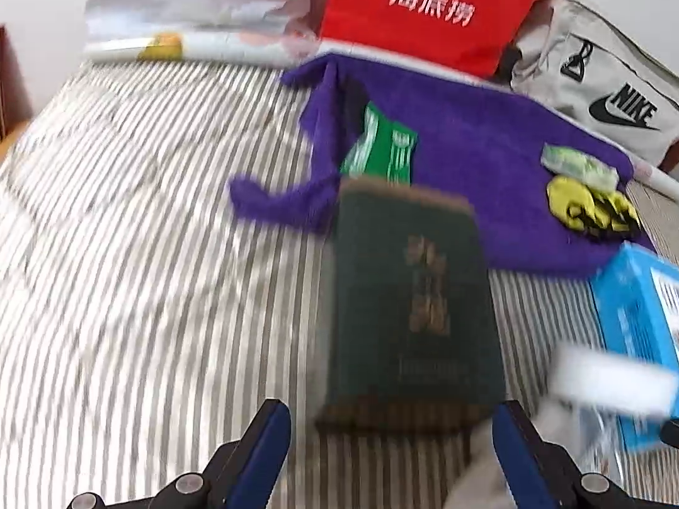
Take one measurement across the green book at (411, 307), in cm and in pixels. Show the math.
Actual size ≈ 7.5 cm
Edge pixels: (329, 302), (494, 314)
Apparent size = √((494 - 329)² + (314 - 302)²) = 165 px
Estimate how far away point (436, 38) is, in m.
0.374
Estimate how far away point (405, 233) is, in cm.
18.1
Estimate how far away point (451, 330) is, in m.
0.162
